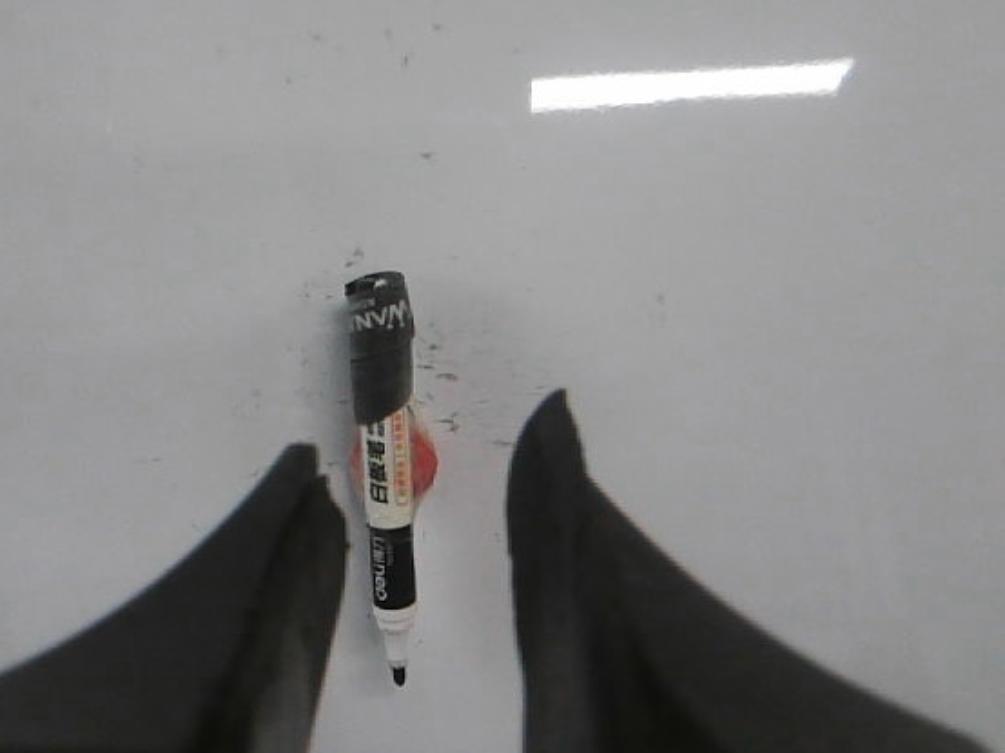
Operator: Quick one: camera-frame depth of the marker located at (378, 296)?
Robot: 266 mm
